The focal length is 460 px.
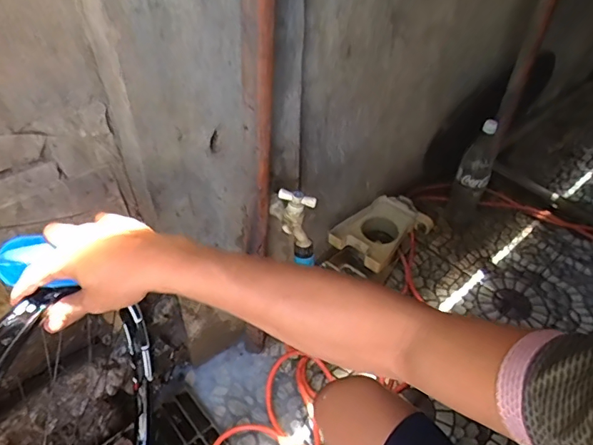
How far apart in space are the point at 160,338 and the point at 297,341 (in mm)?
487

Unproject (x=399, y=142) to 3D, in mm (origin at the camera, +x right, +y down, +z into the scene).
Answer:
(273, -211, 1201)

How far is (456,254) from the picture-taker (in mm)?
1245

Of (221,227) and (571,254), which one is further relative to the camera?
(571,254)

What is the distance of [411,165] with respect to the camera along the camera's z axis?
1309 mm

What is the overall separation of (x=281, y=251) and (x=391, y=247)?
29.9cm

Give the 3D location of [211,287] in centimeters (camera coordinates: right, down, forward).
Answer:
(-7.6, 5.8, 40.6)

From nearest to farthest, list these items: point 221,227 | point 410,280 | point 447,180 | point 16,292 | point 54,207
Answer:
point 16,292 < point 54,207 < point 221,227 < point 410,280 < point 447,180

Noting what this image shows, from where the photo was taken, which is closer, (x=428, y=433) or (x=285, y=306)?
(x=285, y=306)

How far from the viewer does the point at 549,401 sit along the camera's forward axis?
0.28 metres

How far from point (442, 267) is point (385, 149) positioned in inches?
13.89

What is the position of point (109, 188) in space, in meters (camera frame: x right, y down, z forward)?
(-0.284, -0.052, 0.694)

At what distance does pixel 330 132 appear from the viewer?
97.0 cm

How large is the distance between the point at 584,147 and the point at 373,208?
3.389ft

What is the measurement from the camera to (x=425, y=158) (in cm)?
131.5

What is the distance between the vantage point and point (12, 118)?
54.8cm

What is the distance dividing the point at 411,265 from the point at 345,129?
0.45 meters

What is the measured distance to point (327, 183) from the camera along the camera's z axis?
1.07 metres

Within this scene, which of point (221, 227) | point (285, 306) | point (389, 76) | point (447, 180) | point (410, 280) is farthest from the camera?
point (447, 180)

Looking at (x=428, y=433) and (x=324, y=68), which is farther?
(x=324, y=68)

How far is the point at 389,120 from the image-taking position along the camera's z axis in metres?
1.13

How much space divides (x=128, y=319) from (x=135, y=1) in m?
0.46

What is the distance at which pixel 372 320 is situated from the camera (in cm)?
38.9
